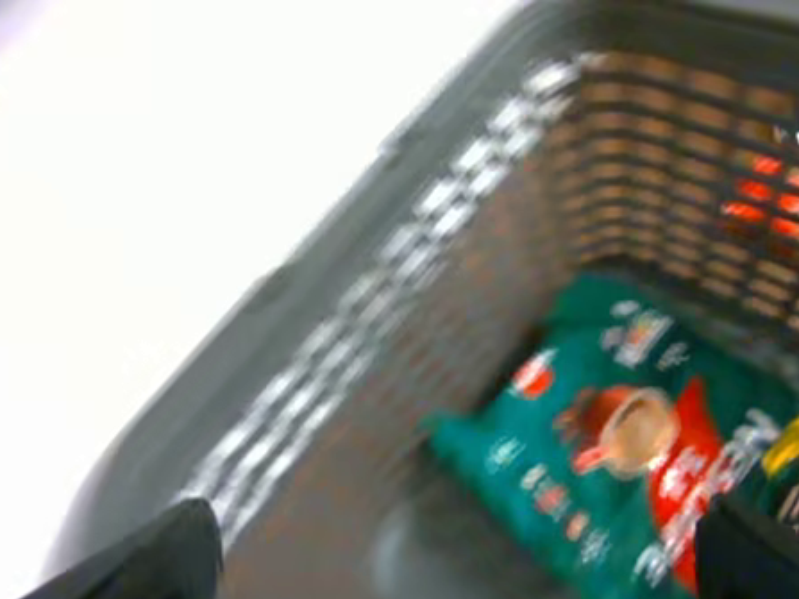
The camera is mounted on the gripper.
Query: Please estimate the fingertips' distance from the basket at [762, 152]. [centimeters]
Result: 34.1 centimeters
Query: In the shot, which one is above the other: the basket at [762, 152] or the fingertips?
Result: the basket at [762, 152]
